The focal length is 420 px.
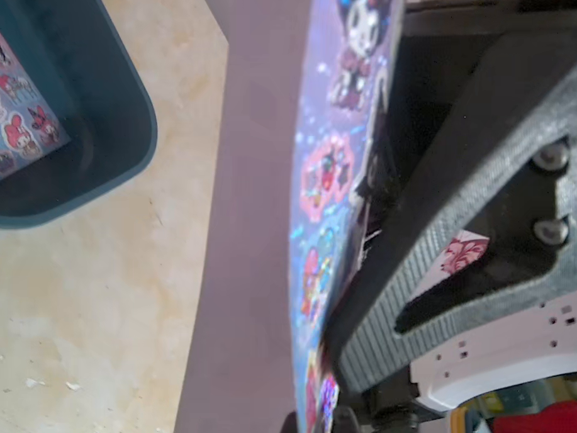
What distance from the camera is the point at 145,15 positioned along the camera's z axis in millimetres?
450

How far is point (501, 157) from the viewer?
3.17 inches

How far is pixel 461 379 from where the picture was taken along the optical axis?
15.76 inches

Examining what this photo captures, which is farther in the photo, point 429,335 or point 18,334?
point 18,334

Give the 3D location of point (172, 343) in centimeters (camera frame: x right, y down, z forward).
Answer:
(-9.9, 10.2, 38.0)

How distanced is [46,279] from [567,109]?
0.32 meters

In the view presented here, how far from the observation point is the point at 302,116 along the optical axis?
0.208 feet

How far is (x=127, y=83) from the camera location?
1.073 feet

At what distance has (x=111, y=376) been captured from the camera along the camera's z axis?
0.32 metres

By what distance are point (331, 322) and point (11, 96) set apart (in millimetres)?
307

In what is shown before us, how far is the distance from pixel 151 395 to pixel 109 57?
24.8 cm

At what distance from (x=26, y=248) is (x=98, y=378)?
0.10 metres

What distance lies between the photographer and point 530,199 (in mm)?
96

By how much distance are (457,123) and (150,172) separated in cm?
35.9

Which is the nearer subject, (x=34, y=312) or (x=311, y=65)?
(x=311, y=65)

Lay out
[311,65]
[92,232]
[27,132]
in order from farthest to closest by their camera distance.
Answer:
[92,232], [27,132], [311,65]

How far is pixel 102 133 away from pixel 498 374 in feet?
1.30

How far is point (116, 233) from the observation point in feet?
1.17

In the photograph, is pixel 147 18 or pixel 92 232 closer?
pixel 92 232

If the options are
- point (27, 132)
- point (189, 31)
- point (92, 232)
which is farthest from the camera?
point (189, 31)

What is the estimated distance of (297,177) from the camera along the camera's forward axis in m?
0.07

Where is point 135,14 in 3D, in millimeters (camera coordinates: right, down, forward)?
(-157, -196, 438)

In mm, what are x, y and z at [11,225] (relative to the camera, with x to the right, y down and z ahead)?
(-139, 4, 223)
